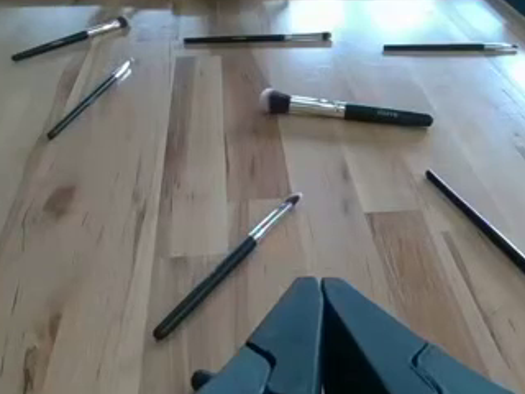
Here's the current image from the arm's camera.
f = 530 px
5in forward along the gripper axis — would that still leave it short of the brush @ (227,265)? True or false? true
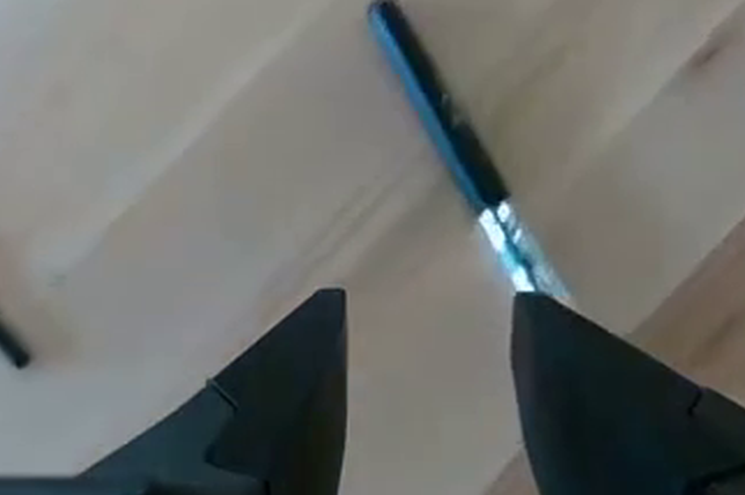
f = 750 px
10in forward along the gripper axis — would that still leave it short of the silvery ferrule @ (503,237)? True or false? false
